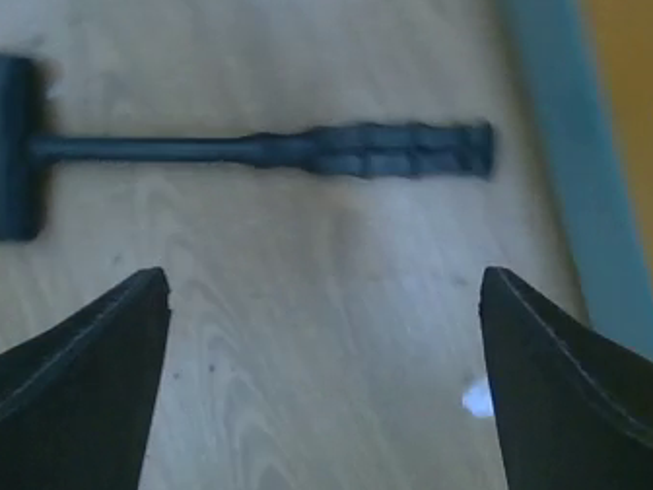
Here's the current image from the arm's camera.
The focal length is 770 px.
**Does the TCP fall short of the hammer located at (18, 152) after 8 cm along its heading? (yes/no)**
yes

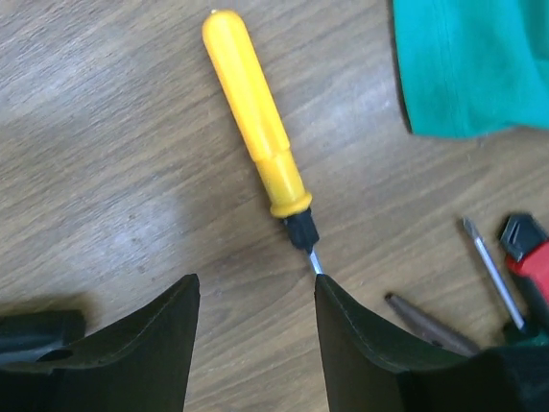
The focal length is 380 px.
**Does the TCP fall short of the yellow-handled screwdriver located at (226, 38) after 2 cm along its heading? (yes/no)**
yes

